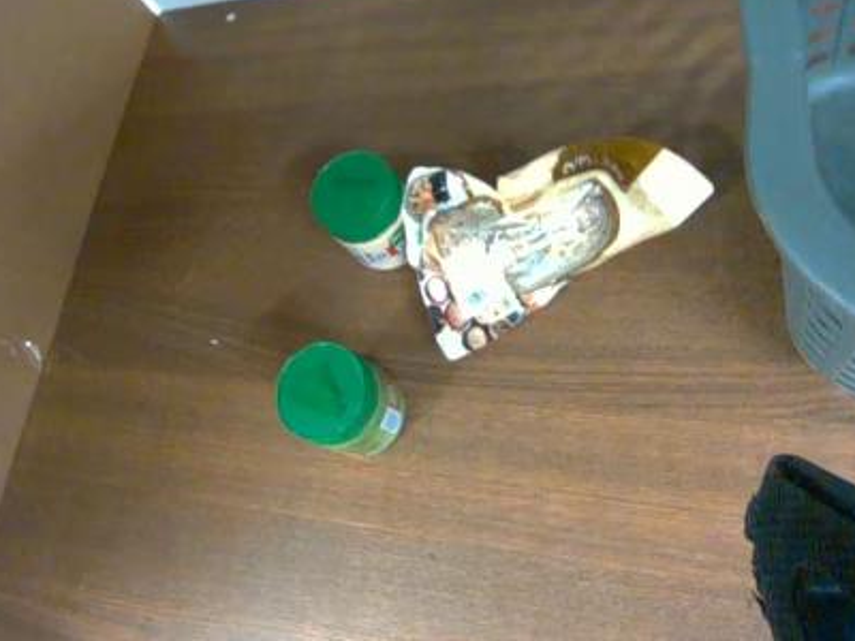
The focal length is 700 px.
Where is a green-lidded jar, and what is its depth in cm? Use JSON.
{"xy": [343, 404], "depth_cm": 45.2}
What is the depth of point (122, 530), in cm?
57.1
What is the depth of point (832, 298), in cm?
19.5
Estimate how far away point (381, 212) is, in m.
0.51
